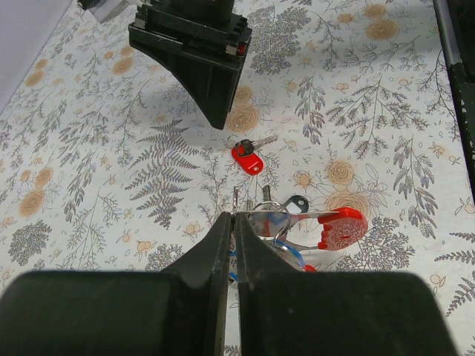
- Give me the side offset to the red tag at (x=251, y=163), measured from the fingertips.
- right: 1.8 centimetres
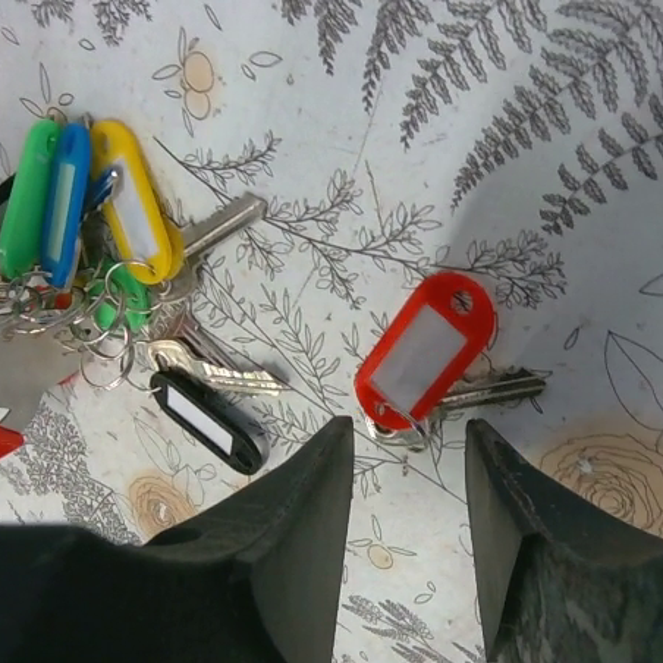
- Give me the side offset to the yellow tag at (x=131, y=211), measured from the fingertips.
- left: 8.3 centimetres
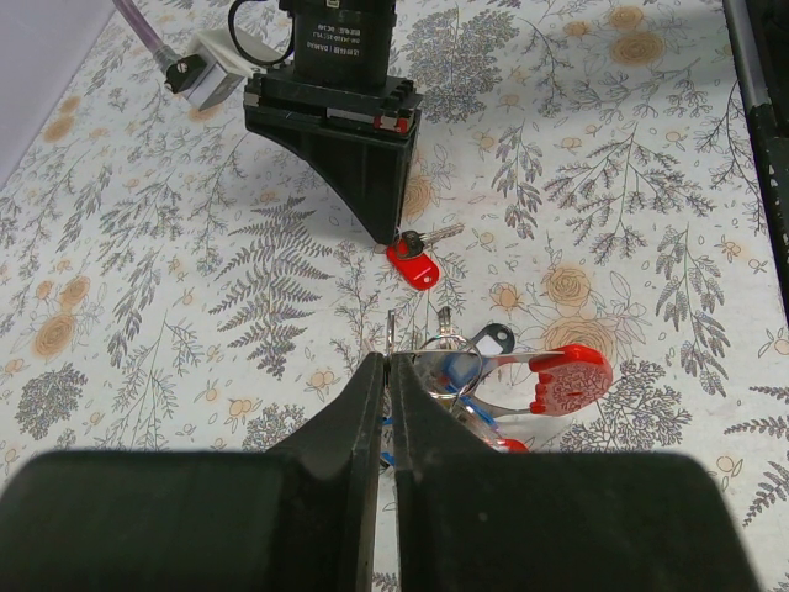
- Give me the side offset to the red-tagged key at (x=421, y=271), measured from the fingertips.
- right: 2.0 centimetres
